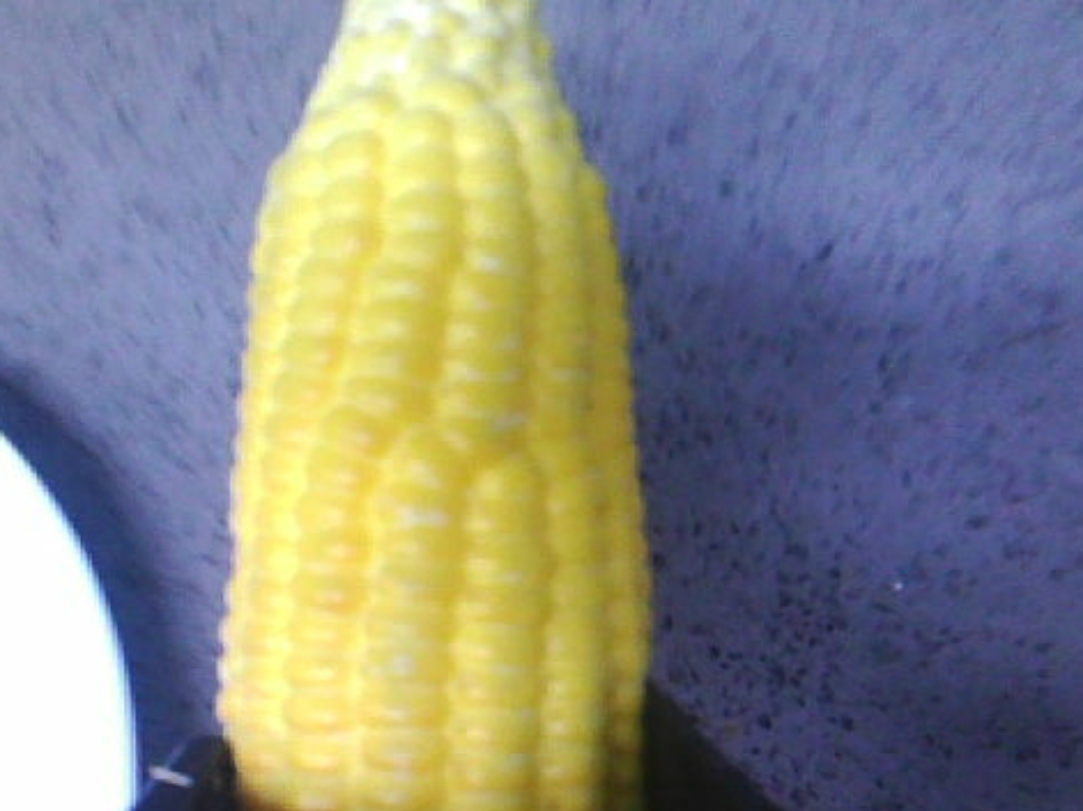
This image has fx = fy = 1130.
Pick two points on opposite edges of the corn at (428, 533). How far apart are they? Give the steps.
True size ≈ 3.9 cm
Opposite edges: (235, 539), (640, 528)
Size in the image = sqrt((640 - 235)^2 + (539 - 528)^2) = 405 px
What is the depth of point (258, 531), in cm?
10.6
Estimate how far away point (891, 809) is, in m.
0.200
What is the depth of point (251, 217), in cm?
22.9
